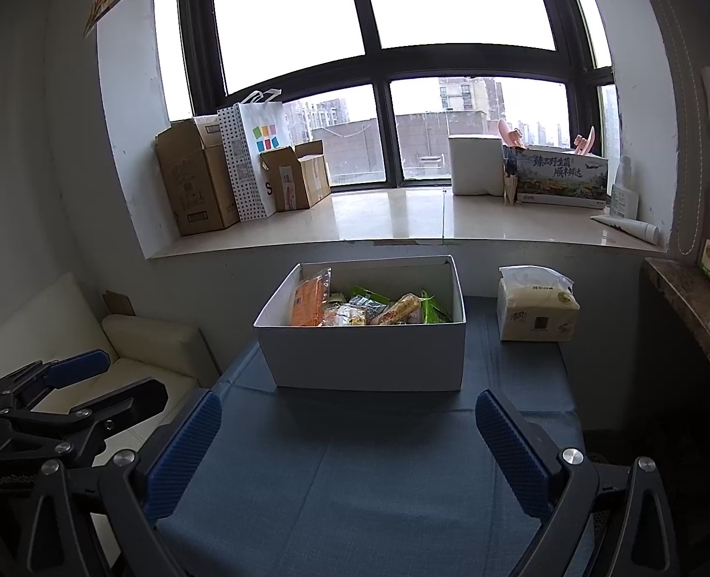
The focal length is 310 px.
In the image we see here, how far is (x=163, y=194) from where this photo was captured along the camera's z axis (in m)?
0.895

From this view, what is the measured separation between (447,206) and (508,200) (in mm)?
198

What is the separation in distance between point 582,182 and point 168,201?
133.4cm

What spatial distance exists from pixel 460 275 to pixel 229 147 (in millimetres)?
785

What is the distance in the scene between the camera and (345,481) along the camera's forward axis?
1.007ft

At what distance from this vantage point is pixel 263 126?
0.918 meters

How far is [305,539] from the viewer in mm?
242

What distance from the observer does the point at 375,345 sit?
15.14 inches

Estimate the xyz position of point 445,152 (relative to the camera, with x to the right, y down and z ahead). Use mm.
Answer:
(330, -493, 1004)

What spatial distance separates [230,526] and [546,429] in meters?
0.408

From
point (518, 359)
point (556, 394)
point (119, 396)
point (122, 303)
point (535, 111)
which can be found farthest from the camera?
point (122, 303)

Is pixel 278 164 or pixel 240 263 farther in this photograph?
pixel 278 164

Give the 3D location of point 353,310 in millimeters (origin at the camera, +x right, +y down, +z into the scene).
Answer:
(-3, 34, 480)

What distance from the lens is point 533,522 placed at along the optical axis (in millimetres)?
210

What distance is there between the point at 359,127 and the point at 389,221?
55.1cm

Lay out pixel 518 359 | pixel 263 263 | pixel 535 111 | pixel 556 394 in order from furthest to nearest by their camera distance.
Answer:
pixel 535 111, pixel 263 263, pixel 518 359, pixel 556 394

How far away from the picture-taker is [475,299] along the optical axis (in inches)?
23.51

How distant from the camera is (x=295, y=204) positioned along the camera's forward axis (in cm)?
96.5

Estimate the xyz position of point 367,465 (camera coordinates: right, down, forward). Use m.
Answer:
(0.016, 0.210, 0.323)

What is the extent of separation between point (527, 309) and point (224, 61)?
4.718 ft

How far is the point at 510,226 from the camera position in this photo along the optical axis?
0.594 metres

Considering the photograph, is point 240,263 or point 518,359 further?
point 240,263

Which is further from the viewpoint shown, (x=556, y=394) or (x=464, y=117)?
(x=464, y=117)
